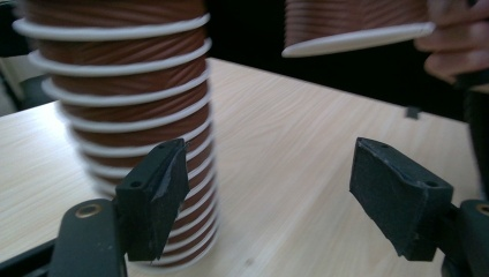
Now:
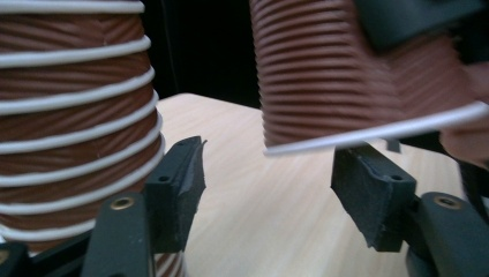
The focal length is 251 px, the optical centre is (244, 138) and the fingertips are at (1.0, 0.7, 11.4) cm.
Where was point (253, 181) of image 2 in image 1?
[275, 139]
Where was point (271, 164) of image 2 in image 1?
[291, 125]
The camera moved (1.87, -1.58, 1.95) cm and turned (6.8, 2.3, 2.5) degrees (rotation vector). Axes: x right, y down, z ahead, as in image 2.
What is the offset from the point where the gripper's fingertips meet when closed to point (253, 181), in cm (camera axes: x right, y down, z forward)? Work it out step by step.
Match in image 1: (275, 139)
Lens distortion: small
Corrected for the turn = (275, 139) rotated by (-6.8, -2.3, -2.5) degrees = (266, 168)
Shift in x = 266 − 253 = 13 px
Pixels from centre = 266 − 244 = 22 px
Depth = (focal length × move right − pixels from centre × move ahead) / shift = (251 × 1.87 − 22 × 1.95) / 13 = (469.37 − 42.9) / 13 = 426.47 / 13 = 32.8 cm
Right of the camera = (x − centre x) × depth / focal length = (253 − 244) × 32.8 / 251 = 1.2 cm
Down from the camera = (y − centre y) × depth / focal length = (181 − 138) × 32.8 / 251 = 5.6 cm
From the fingertips = (right, down, depth) − fingertips = (1.2, 5.6, 32.8) − (1.0, 0.7, 11.4) = (0.2, 4.9, 21.4) cm
Between the fingers? no
